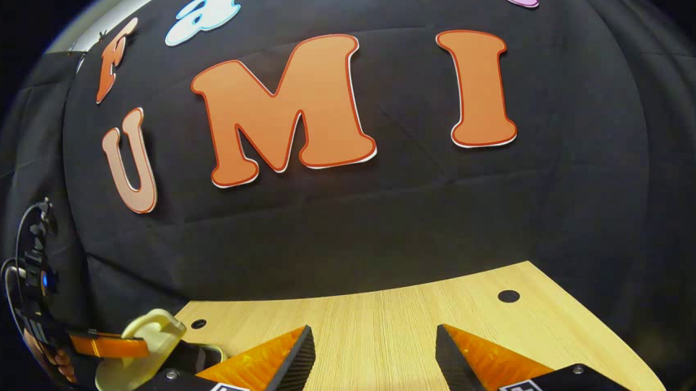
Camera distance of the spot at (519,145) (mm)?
477 millimetres

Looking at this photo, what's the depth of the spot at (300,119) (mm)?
503 millimetres

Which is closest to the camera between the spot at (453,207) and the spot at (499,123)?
The spot at (499,123)

